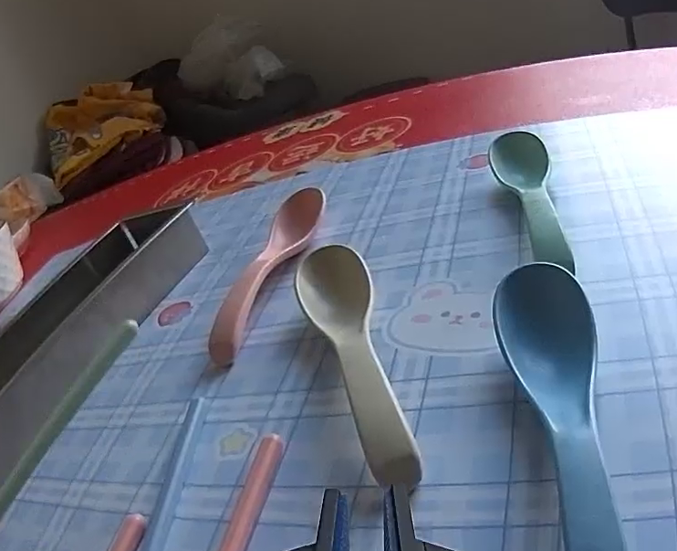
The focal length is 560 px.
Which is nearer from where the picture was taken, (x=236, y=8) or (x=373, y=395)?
(x=373, y=395)

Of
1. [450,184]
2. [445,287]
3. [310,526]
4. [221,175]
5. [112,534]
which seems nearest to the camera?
[310,526]

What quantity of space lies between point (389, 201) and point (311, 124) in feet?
0.956

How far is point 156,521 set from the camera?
19.0 cm

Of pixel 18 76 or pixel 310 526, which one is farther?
pixel 18 76

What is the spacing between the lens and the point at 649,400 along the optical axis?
162 millimetres

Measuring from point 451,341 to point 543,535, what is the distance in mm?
99

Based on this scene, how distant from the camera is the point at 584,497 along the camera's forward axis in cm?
12.4

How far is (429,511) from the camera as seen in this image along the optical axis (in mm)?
161

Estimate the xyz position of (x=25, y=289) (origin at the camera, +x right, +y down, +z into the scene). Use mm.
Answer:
(-348, 2, 561)

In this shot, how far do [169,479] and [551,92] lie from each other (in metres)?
0.431

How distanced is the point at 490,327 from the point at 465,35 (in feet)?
3.790

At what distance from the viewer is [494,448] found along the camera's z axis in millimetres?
171

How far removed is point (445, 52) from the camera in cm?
123.4

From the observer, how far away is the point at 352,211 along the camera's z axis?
37.2 cm

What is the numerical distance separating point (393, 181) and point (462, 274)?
0.475 ft

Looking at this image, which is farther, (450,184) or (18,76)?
(18,76)

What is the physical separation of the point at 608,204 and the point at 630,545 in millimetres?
195

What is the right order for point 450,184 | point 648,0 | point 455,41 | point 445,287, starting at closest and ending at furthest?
point 445,287, point 450,184, point 648,0, point 455,41

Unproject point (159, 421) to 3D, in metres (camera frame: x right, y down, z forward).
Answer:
(-0.086, 0.067, 0.253)

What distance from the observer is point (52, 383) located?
11.41 inches

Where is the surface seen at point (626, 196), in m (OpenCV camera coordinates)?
(0.151, -0.048, 0.272)

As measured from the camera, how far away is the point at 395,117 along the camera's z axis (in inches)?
21.07
